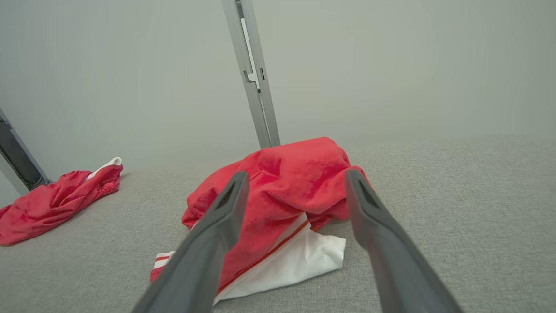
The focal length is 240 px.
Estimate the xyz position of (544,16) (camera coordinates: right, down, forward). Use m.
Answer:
(0.665, -0.353, 0.533)

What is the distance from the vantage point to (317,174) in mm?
210

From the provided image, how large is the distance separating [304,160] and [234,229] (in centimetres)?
13.7

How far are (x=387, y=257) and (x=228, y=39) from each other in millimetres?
736

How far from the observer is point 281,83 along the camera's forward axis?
71.9cm

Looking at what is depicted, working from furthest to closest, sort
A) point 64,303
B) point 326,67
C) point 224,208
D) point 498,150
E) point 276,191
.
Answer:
point 326,67 > point 498,150 > point 64,303 > point 276,191 > point 224,208

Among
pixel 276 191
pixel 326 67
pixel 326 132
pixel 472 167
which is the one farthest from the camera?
pixel 326 132

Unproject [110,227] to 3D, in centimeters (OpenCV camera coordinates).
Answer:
(-24.3, 10.3, 35.0)

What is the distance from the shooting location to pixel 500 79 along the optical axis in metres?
0.615

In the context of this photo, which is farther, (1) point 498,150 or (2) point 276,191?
(1) point 498,150

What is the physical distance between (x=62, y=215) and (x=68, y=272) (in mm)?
140

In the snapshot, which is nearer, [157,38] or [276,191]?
[276,191]

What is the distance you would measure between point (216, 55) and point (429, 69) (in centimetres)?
60.4

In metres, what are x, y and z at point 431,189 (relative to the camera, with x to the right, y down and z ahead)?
(0.192, 0.042, 0.289)

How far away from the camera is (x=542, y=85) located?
0.603 m

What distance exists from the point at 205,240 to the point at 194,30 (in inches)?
29.79

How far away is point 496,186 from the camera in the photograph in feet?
0.894

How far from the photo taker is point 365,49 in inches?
25.17

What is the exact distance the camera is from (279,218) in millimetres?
197

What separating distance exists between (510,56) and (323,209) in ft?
2.498

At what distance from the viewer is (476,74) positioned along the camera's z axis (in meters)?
0.619

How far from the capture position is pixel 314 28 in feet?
2.088

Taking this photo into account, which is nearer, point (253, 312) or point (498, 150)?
point (253, 312)
